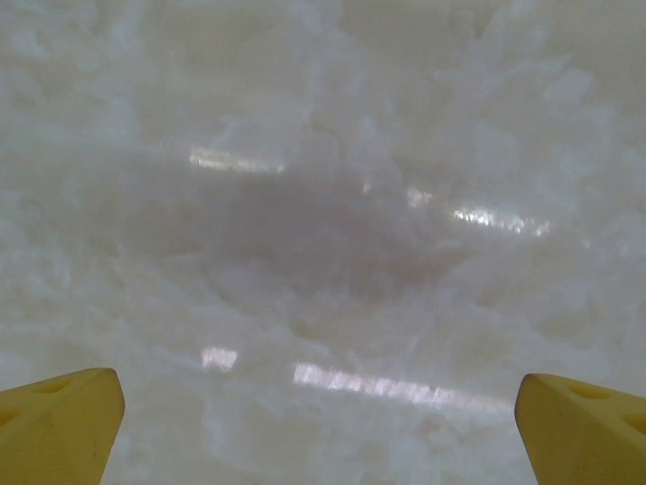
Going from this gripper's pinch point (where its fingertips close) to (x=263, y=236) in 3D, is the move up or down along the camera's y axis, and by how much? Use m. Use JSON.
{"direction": "up", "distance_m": 0.039}

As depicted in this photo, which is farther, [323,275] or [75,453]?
[323,275]

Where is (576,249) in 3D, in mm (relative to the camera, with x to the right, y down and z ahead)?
(129, 2, 194)

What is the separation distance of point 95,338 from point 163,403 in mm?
51

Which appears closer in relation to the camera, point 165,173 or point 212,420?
point 165,173

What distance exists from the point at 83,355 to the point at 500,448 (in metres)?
0.240

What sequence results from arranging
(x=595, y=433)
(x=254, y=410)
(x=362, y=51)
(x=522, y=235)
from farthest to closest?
1. (x=254, y=410)
2. (x=522, y=235)
3. (x=362, y=51)
4. (x=595, y=433)

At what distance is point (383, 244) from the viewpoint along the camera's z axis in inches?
7.64

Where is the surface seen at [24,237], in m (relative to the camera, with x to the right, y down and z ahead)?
(-0.144, -0.004, 0.194)

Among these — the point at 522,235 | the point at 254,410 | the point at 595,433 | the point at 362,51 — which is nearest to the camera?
the point at 595,433

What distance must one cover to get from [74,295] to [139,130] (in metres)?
0.093

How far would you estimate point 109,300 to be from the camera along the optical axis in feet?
0.667

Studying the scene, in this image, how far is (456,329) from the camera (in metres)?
0.207

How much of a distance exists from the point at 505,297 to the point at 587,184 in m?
0.066

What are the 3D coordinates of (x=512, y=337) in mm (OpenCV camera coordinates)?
(103, 49, 208)

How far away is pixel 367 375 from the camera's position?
0.705 feet

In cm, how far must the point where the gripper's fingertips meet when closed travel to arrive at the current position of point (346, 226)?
10.8

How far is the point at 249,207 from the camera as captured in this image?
189 millimetres

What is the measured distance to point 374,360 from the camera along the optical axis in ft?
0.697

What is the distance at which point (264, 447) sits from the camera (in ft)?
0.750

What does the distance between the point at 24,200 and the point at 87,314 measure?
64 millimetres

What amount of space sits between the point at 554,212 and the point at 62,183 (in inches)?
9.27

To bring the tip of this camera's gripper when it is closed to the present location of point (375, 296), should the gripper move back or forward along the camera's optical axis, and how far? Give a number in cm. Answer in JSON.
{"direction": "forward", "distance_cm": 10.8}

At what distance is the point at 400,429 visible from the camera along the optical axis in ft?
0.738

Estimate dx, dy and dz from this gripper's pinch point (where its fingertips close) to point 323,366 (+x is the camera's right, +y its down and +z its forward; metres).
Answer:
(0.003, 0.030, 0.120)

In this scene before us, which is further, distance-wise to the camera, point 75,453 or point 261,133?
point 261,133

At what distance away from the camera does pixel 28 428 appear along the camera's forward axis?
6.6 cm
